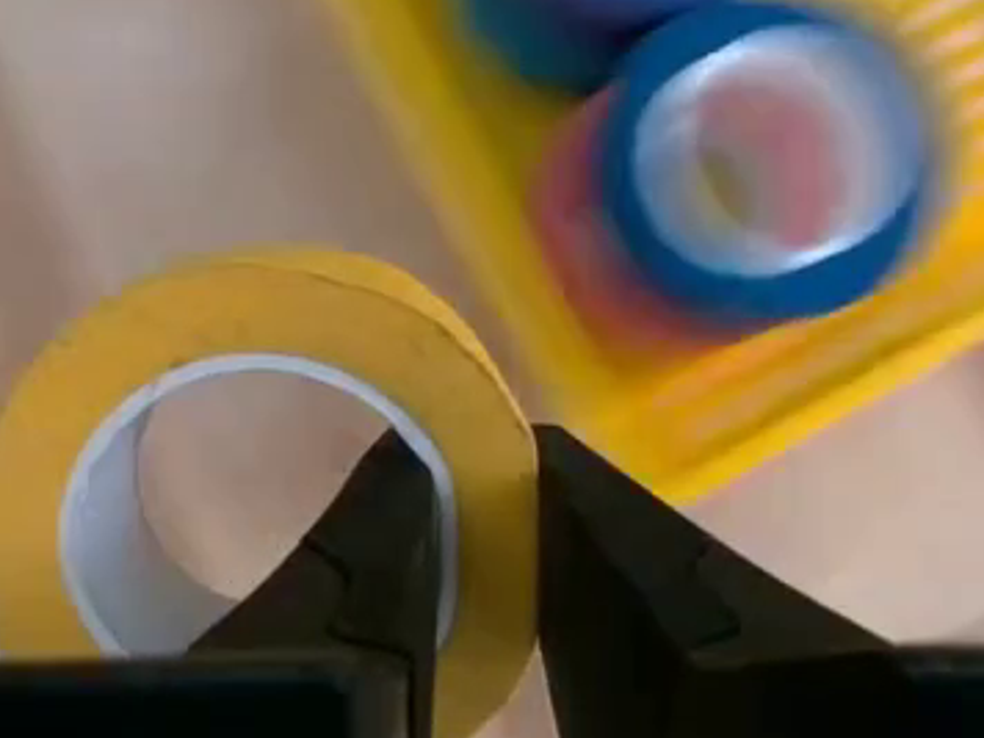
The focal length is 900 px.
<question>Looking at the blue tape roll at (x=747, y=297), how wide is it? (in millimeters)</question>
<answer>60 millimeters</answer>
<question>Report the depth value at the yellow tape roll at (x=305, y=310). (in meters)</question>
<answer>0.091 meters</answer>
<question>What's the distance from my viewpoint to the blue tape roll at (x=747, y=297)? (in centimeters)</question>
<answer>15.8 centimeters</answer>
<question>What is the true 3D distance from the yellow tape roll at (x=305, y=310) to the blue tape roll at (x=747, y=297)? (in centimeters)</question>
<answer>9.8 centimeters</answer>
